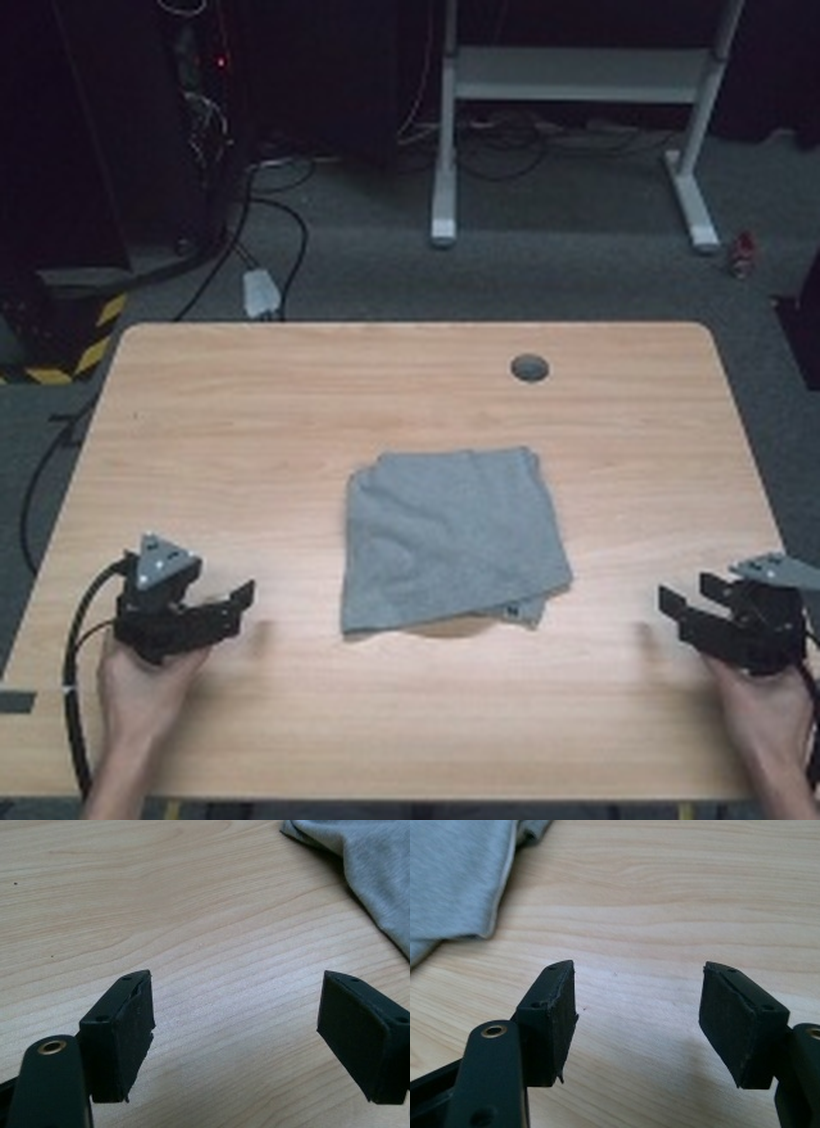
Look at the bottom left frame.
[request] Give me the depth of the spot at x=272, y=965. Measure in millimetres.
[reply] Its depth is about 154 millimetres.
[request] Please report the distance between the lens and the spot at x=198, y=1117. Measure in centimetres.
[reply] The depth is 11.2 centimetres.
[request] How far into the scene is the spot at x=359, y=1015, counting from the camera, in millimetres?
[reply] That's 76 millimetres.
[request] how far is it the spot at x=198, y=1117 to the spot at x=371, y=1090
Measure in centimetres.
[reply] Approximately 6.8 centimetres.
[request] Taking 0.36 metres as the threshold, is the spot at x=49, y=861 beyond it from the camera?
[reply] No
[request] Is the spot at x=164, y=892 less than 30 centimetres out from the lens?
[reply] Yes
